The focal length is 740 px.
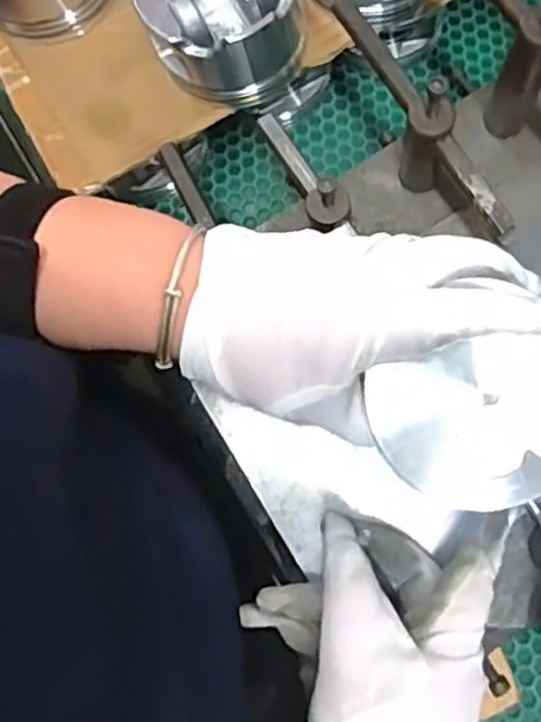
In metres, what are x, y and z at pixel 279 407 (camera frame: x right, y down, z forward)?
(0.005, 0.017, 0.324)

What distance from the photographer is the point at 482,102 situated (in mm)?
424

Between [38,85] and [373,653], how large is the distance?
390 millimetres

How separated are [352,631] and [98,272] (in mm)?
176

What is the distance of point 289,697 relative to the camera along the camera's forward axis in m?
0.348

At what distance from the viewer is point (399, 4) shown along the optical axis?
438 millimetres

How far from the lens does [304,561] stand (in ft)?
1.274

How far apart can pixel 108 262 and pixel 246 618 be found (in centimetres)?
17.1

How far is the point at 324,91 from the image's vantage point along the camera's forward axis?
553mm

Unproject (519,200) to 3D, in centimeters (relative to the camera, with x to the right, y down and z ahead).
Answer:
(14.1, -9.2, 40.0)

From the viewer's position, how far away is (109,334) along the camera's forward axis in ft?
1.072

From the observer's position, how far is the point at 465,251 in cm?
31.2

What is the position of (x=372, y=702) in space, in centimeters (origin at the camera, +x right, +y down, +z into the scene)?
(3.9, 12.2, 29.6)

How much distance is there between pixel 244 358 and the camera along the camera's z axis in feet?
1.007

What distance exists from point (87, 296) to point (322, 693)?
0.589ft

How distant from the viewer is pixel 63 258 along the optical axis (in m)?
0.314

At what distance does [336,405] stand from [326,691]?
10.7 cm

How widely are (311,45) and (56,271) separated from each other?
257 mm
